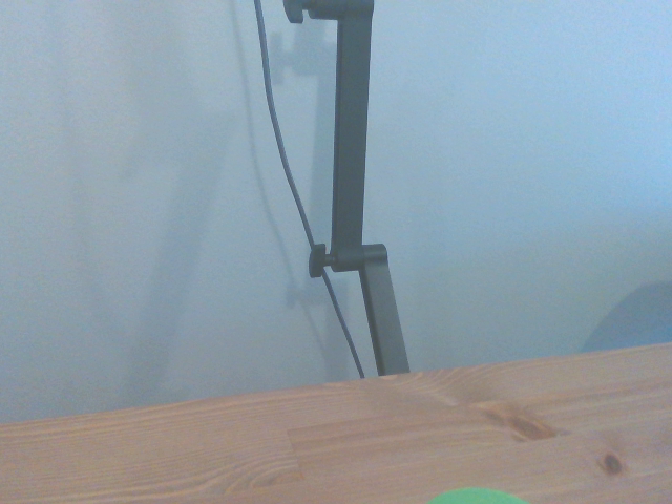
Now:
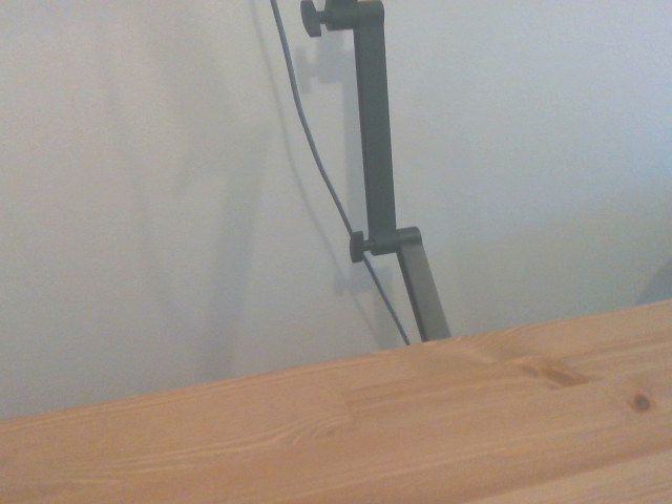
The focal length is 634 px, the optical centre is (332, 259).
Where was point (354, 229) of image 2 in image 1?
[316, 240]
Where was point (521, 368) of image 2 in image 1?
[486, 414]
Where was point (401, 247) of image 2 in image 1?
[365, 265]
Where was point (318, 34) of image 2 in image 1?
[299, 20]
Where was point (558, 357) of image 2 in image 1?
[525, 404]
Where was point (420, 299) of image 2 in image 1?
[381, 325]
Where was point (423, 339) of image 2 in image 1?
[379, 368]
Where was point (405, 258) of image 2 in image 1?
[368, 278]
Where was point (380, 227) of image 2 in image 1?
[345, 241]
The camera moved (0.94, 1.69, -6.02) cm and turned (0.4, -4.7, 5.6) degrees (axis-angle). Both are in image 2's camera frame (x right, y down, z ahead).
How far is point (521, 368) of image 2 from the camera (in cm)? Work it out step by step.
In image 1: (486, 414)
Lens distortion: small
Without the rotation = (486, 414) rotated by (-0.4, 4.7, -5.6) degrees = (558, 404)
Shift in x = 558 − 521 = 37 px
Pixels from centre = 558 − 332 = 226 px
Depth = (focal length × move right − pixels from centre × move ahead) / shift = (634 × 0.94 − 226 × (-6.02)) / 37 = (595.96 − (-1360.52)) / 37 = 1956.48 / 37 = 52.9 cm
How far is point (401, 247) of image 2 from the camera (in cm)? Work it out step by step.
In image 1: (365, 265)
Lens distortion: small
Without the rotation = (365, 265) rotated by (-0.4, 4.7, -5.6) degrees = (418, 264)
Shift in x = 418 − 401 = 17 px
Pixels from centre = 418 − 332 = 86 px
Depth = (focal length × move right − pixels from centre × move ahead) / shift = (634 × 0.94 − 86 × (-6.02)) / 17 = (595.96 − (-517.72)) / 17 = 1113.68 / 17 = 65.5 cm
